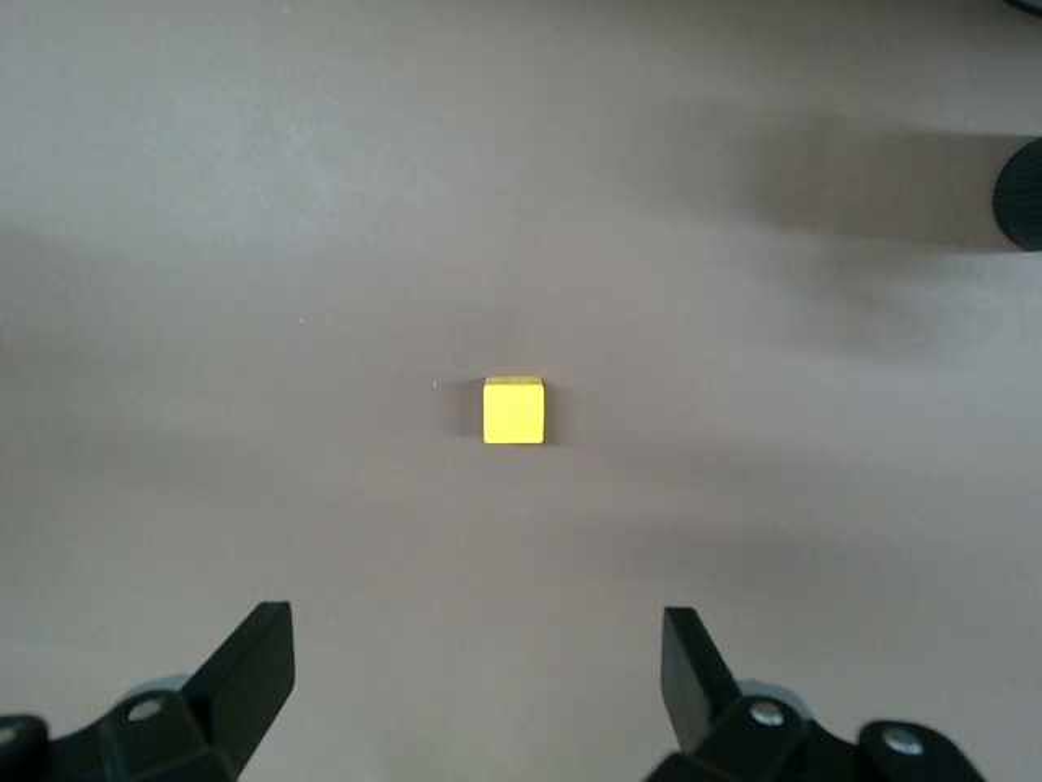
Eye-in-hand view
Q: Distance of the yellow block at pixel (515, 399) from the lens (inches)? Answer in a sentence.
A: The depth is 20.5 inches.
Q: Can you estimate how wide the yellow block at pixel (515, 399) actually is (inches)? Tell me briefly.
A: roughly 2.0 inches
